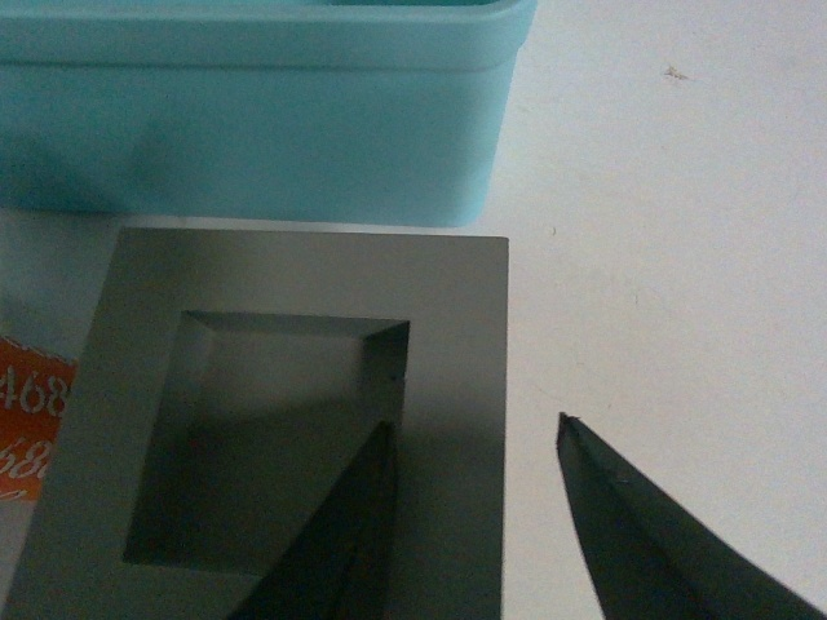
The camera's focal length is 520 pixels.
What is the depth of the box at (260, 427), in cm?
10.1
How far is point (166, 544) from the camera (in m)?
0.099
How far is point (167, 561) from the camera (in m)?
0.096
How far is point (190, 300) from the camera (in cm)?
10.9
